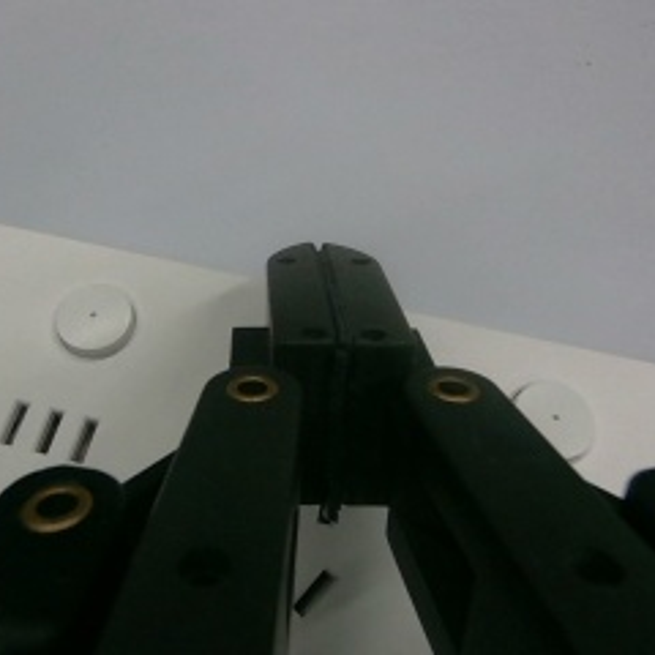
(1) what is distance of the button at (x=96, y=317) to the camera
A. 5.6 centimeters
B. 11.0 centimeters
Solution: B. 11.0 centimeters
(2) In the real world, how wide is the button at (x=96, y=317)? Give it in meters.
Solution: 0.015 meters
